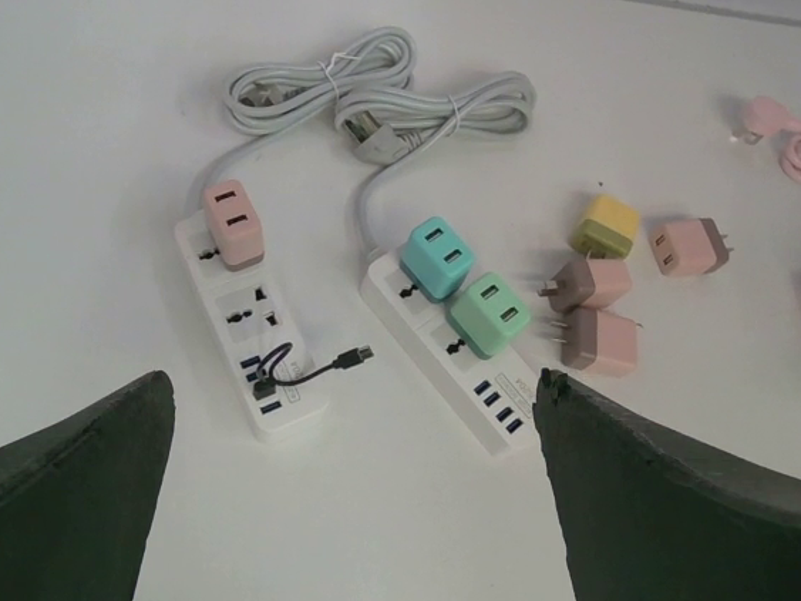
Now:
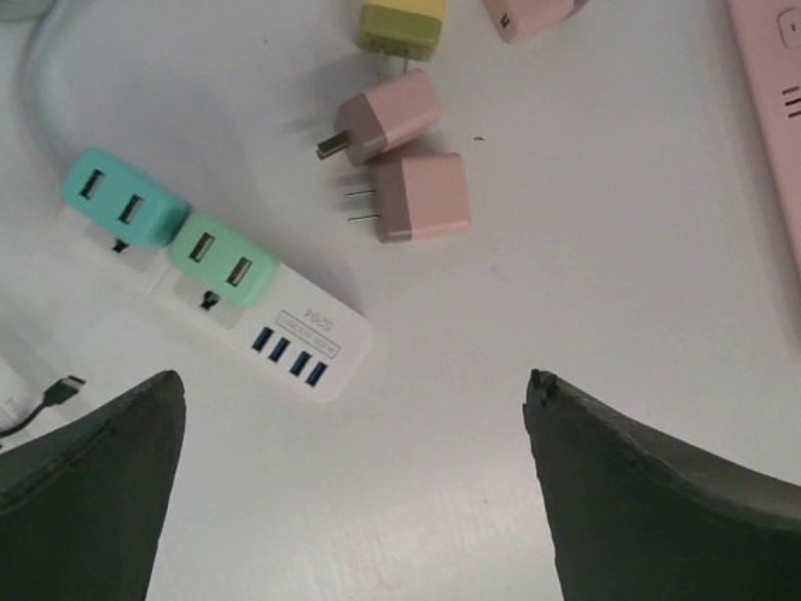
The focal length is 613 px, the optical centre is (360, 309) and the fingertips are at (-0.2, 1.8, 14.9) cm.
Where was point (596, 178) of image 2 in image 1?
[720, 379]
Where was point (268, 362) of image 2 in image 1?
[482, 404]
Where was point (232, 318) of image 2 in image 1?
[466, 365]
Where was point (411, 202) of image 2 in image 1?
[599, 336]
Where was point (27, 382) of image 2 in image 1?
[309, 356]
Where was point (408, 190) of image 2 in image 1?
[599, 328]
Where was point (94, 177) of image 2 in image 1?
[436, 232]
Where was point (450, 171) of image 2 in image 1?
[628, 328]
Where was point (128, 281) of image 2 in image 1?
[403, 316]
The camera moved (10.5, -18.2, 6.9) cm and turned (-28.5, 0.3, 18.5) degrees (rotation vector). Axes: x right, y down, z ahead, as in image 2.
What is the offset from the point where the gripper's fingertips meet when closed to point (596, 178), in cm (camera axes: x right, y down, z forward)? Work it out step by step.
Same point in image 1: (720, 379)
Lens distortion: small
Without the rotation = (720, 379) rotated by (28.5, -0.3, -18.5) degrees = (711, -71)
Disparity in y = -71 − 178 = -249 px
Pixels from centre = -71 − 309 = -380 px
Depth = (focal length × move down − pixels from centre × move ahead) / disparity = (613 × (-18.2) − (-380) × 6.9) / (-249) = (-11156.6 − (-2622)) / (-249) = -8534.6 / (-249) = 34.3 cm
Right of the camera = (x − centre x) × depth / focal length = (596 − 360) × 34.3 / 613 = 13.2 cm
Down from the camera = (y − centre y) × depth / focal length = (178 − 309) × 34.3 / 613 = -7.3 cm
Offset = (right, down, depth) − fingertips = (13.2, -7.3, 34.3) − (-0.2, 1.8, 14.9) = (13.4, -9.1, 19.4) cm
Would closing now pinch that exact spot? no
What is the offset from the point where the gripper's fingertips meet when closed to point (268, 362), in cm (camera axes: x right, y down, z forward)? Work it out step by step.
Same point in image 1: (482, 404)
Lens distortion: small
Without the rotation = (482, 404) rotated by (28.5, -0.3, -18.5) degrees = (460, 47)
Disparity in y = 47 − 362 = -315 px
Pixels from centre = 47 − 309 = -262 px
Depth = (focal length × move down − pixels from centre × move ahead) / disparity = (613 × (-18.2) − (-262) × 6.9) / (-315) = (-11156.6 − (-1807.8)) / (-315) = -9348.8 / (-315) = 29.7 cm
Right of the camera = (x − centre x) × depth / focal length = (268 − 360) × 29.7 / 613 = -4.5 cm
Down from the camera = (y − centre y) × depth / focal length = (362 − 309) × 29.7 / 613 = 2.6 cm
Offset = (right, down, depth) − fingertips = (-4.5, 2.6, 29.7) − (-0.2, 1.8, 14.9) = (-4.3, 0.8, 14.8) cm
Would closing now pinch that exact spot? no
